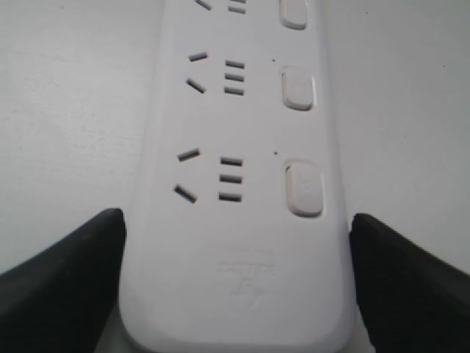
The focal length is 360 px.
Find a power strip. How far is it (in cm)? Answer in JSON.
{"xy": [237, 265], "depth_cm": 9.0}
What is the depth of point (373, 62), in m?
0.181
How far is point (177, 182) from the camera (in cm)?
9.7
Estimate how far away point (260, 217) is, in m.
0.097
